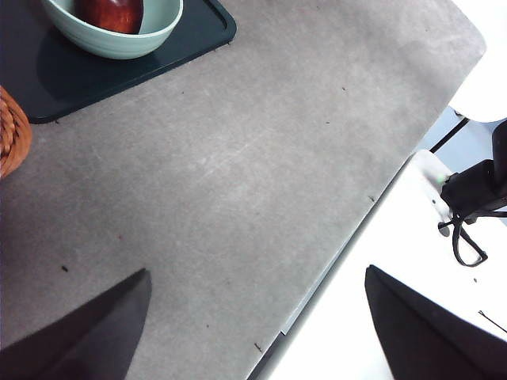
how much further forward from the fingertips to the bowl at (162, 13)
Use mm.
Around 283 mm forward.
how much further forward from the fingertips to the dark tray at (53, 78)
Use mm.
Around 216 mm forward.
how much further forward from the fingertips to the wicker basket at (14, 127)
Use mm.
Around 115 mm forward.
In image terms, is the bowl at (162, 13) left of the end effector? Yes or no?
yes
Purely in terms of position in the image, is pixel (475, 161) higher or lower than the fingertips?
In the image, pixel (475, 161) appears higher than the fingertips.
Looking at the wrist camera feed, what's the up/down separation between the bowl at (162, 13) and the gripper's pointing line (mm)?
Around 109 mm up, I think.
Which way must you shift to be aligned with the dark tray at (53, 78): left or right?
The answer is left.
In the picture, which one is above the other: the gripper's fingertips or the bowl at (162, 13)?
The bowl at (162, 13) appears above the gripper's fingertips in the picture.
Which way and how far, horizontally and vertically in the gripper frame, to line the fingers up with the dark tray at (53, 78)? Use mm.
It's 176 mm left and 52 mm up in the gripper's frame.
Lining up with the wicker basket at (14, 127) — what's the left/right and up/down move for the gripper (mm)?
It needs 150 mm left and 30 mm up.
